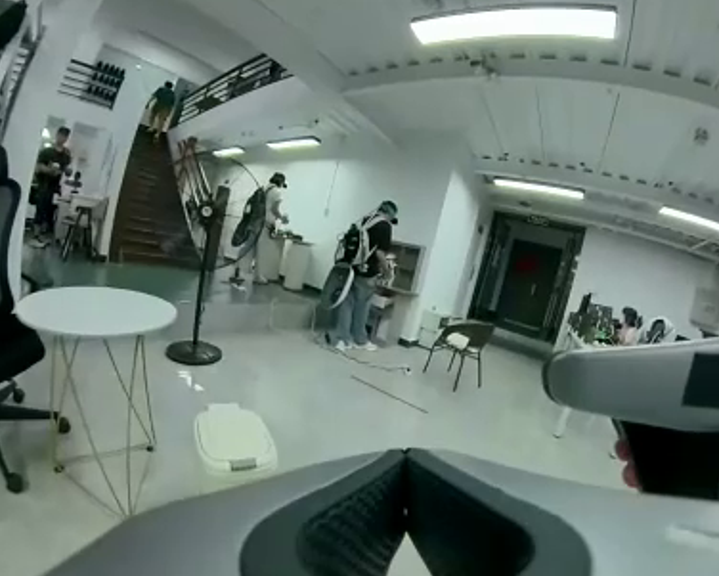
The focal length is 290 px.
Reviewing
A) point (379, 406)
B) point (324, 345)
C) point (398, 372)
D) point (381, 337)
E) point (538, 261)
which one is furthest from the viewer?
point (538, 261)

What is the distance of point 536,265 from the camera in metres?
5.546

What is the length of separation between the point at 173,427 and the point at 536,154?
4.478 meters

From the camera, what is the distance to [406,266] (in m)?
3.574

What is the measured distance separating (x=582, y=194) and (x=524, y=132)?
1.056m

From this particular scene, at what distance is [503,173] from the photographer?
372.2 cm

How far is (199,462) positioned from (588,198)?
5.549 m

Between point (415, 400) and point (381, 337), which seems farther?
point (381, 337)

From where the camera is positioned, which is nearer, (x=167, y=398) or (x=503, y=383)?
(x=167, y=398)

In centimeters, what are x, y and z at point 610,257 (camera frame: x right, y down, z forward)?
(449.4, -65.1, 403.9)

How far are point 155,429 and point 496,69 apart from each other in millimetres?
3249

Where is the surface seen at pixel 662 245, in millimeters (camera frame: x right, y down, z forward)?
(5321, -894, 3470)

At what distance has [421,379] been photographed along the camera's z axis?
2.587 meters

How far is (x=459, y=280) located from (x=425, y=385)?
2.554 metres

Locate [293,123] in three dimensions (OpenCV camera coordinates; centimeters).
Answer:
(-111.3, -264.9, 439.8)

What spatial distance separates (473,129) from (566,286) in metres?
3.506

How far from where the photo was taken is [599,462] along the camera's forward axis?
142.5 centimetres

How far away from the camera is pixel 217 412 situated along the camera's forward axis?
829mm

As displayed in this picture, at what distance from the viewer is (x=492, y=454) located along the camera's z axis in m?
1.482

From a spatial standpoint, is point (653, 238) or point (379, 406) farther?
point (653, 238)

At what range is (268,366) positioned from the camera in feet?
7.241

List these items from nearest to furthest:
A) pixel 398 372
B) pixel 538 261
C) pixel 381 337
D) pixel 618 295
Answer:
pixel 398 372 → pixel 381 337 → pixel 618 295 → pixel 538 261

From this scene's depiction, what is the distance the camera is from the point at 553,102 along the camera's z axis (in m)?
2.095
